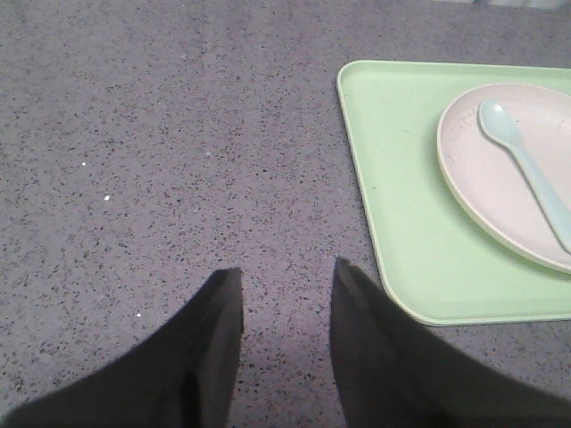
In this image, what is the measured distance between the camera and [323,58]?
0.45 meters

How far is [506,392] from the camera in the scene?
0.207ft

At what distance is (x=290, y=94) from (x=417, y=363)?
1.199ft

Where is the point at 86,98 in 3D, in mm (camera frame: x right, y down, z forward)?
(-172, -82, 380)

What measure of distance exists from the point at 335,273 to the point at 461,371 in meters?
0.05

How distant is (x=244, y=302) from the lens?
11.43 inches

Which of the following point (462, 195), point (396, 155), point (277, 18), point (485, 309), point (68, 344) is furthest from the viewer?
point (277, 18)

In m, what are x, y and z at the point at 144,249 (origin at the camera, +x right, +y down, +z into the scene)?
(-0.098, 0.038, 0.304)

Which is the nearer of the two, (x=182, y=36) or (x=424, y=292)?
(x=424, y=292)

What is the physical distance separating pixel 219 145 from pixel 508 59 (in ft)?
1.14

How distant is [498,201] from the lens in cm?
36.1

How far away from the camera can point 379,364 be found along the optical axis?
80 millimetres

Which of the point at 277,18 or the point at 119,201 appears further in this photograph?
the point at 277,18

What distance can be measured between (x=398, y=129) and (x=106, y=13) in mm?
317

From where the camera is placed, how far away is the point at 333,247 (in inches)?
12.72

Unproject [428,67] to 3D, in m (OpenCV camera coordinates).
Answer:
(0.145, -0.129, 0.447)

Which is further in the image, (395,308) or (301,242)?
(301,242)

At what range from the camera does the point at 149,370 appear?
69 millimetres

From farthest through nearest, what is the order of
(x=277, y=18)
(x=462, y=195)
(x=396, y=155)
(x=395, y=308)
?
(x=277, y=18) → (x=396, y=155) → (x=462, y=195) → (x=395, y=308)

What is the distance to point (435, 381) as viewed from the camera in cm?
6.5

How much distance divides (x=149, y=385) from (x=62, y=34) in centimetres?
44.9

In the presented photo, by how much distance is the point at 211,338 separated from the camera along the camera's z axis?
0.08 metres

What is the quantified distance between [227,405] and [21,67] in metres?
0.40
